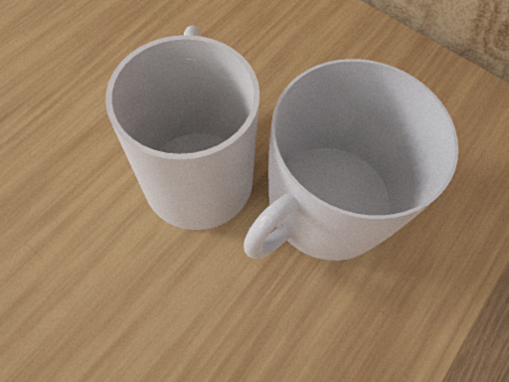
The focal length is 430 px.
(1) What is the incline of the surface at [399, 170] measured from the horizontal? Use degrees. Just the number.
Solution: 85
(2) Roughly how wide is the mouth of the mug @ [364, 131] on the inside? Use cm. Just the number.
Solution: 9
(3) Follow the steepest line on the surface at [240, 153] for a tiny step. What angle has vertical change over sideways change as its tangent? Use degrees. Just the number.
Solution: 90
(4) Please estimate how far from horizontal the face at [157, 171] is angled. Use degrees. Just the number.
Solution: 90
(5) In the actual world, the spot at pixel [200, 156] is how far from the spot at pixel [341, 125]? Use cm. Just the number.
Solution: 13
